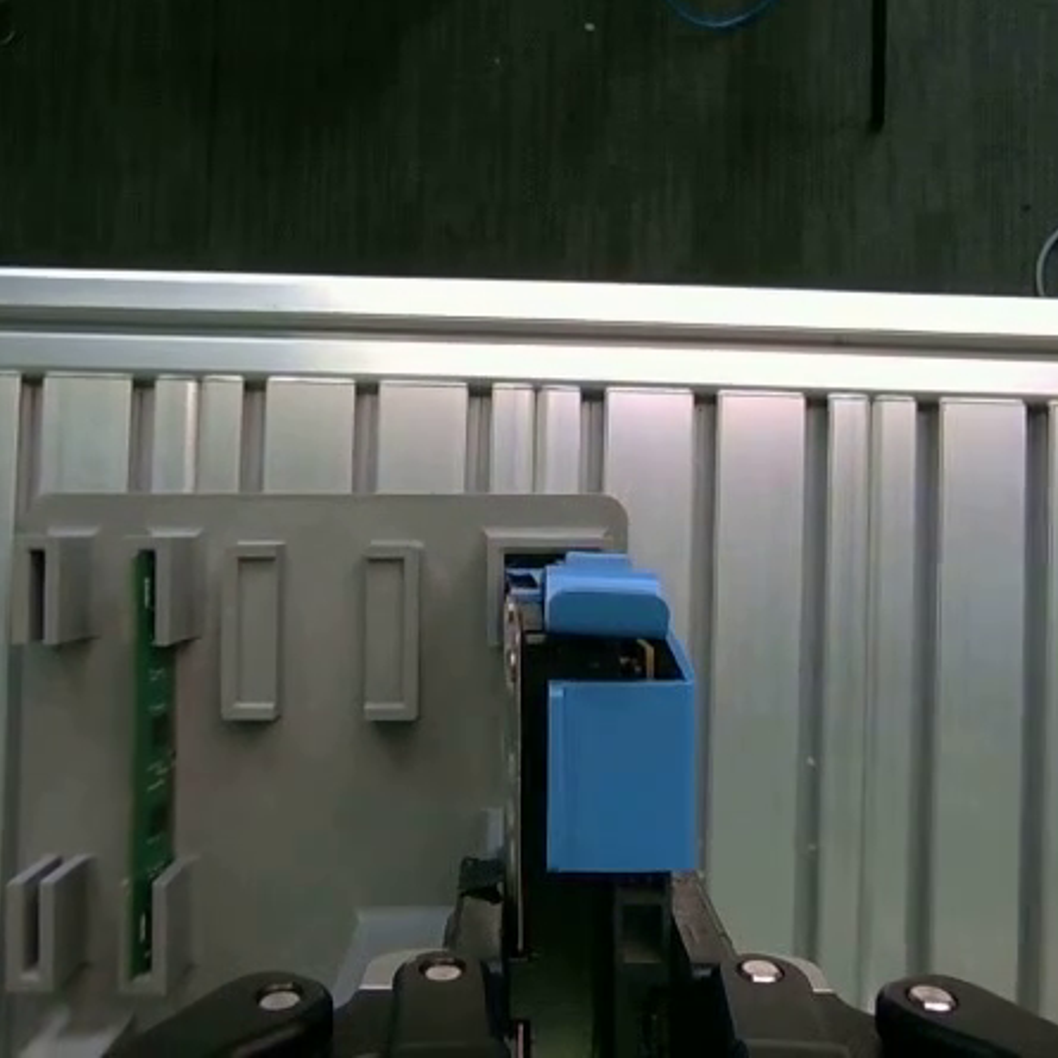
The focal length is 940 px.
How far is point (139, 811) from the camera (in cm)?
29.3
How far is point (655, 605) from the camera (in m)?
0.130
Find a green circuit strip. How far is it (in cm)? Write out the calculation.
Position in the image: (150, 659)
Edges: (149, 971), (156, 557)
Size in pixels = sqrt((156 - 149)**2 + (971 - 557)**2) = 414 px
True size ~ 13.2 cm
Distance = focal length * true size / size in pixels = 940 * 13.2 / 414 = 30.0 cm
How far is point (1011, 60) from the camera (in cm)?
118.0
